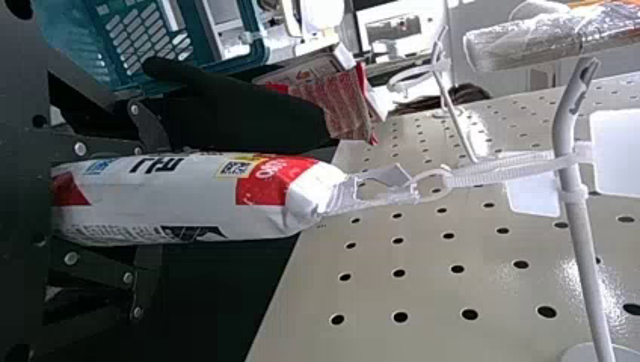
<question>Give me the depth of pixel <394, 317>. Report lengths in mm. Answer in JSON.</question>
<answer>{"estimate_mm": 154}</answer>
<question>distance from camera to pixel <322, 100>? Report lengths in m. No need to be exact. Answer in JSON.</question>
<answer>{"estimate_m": 0.22}</answer>
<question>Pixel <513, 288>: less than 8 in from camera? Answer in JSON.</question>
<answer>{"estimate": true}</answer>
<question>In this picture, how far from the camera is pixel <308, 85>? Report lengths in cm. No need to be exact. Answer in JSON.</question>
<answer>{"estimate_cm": 23}</answer>
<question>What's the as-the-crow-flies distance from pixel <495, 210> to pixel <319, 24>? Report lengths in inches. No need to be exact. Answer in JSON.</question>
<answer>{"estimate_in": 56}</answer>
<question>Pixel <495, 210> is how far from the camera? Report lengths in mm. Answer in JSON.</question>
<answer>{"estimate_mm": 204}</answer>
